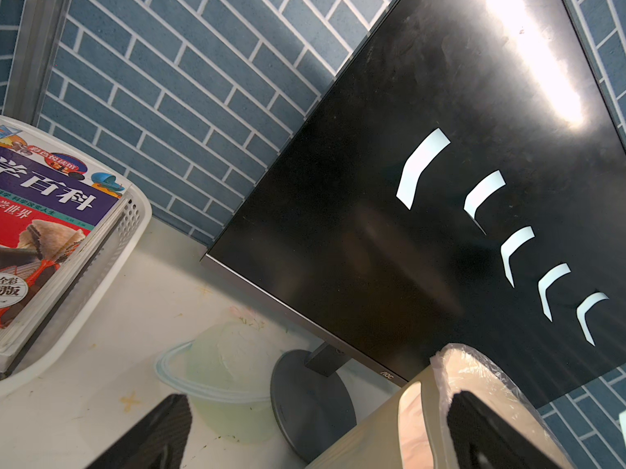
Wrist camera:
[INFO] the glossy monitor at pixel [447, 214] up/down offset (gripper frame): 0.021 m down
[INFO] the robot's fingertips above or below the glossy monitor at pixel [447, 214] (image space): below
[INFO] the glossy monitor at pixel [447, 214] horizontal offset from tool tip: 0.134 m right
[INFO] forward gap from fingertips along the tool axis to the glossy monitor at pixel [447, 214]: 0.208 m
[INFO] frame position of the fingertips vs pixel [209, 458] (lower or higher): higher
